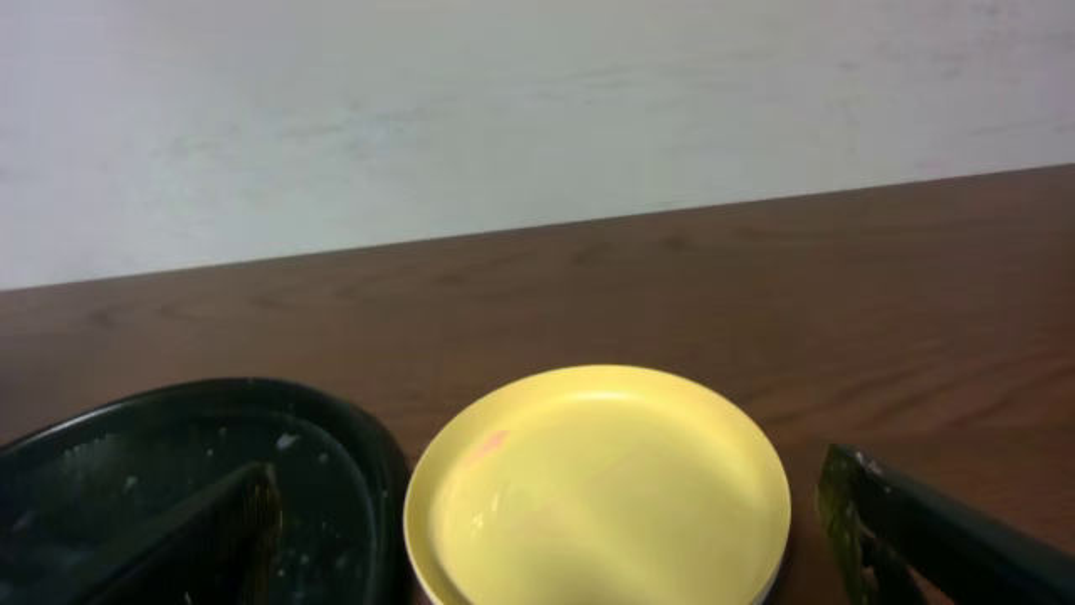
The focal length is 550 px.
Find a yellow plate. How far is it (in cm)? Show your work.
Location: (598, 488)
Edges: (410, 485), (786, 485)
Size in pixels = 786 − 410 = 376 px
Physical size ≈ 18.5 cm
Depth = focal length × physical size ÷ size in pixels = 550 × 18.5 ÷ 376 = 27.1 cm
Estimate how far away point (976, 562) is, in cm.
6.2
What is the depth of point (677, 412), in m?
0.321
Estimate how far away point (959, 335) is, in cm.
36.5
